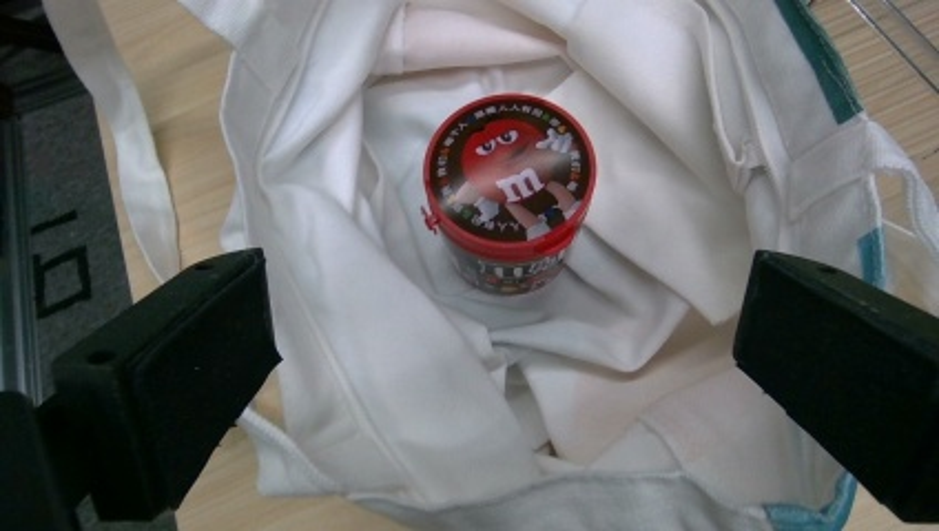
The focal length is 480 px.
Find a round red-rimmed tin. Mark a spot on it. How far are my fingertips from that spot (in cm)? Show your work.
Where the fingertips would meet: at (512, 274), depth ≈ 11.2 cm
Round red-rimmed tin: at (510, 164), depth ≈ 17.6 cm
Ahead = object depth - fingertip depth = 17.6 - 11.2 = 6.4 cm
Right of the fingertips ≈ 0.5 cm
Down from the fingertips ≈ -3.9 cm
Distance = √(ahead² + right² + down²) = √(6.4² + 0.5² + (-3.9)²) = 7.5 cm
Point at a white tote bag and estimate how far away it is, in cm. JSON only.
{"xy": [552, 408], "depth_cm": 20.2}
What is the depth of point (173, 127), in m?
0.293
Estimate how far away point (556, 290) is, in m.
0.241
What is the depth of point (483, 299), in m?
0.239
